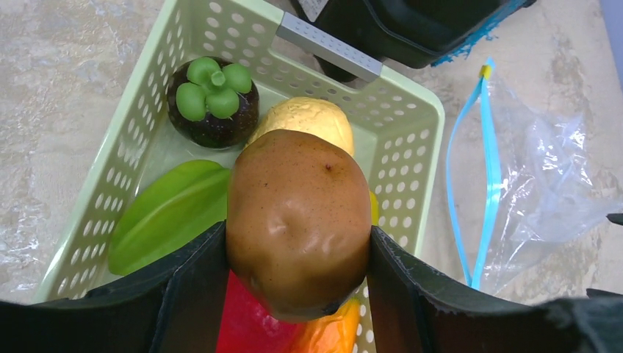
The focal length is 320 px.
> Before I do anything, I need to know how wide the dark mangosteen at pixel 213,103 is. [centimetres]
6 cm
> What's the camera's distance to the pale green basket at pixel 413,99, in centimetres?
25 cm
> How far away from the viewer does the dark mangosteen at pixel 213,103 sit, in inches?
8 in
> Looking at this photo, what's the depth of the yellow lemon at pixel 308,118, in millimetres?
222 mm
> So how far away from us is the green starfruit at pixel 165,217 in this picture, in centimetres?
20 cm
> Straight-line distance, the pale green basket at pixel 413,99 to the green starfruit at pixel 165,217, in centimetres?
20 cm
